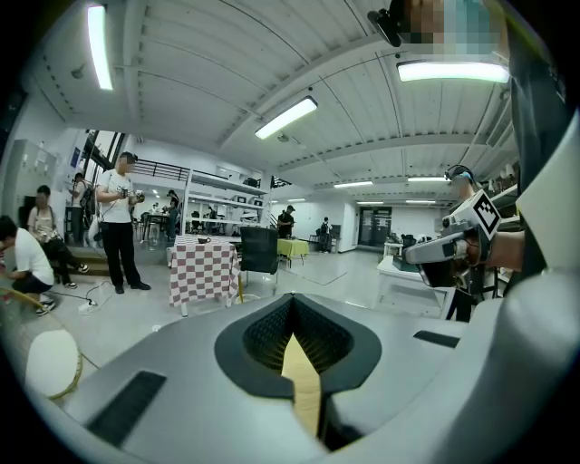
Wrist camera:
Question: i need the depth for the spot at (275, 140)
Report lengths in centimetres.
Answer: Close to 284.1 centimetres.

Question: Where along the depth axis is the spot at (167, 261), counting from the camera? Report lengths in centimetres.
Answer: Its depth is about 246.2 centimetres.

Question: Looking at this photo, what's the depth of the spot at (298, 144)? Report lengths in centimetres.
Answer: I'd say 251.3 centimetres.

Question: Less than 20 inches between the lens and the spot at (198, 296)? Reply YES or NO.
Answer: NO

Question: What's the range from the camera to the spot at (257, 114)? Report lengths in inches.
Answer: 68.8 inches or so.

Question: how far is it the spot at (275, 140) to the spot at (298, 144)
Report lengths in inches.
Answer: approx 28.1 inches

